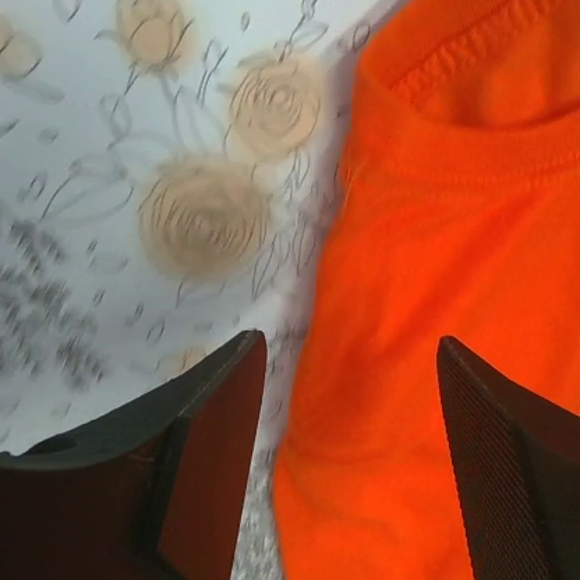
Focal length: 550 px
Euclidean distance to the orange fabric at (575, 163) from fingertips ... 11.1 centimeters
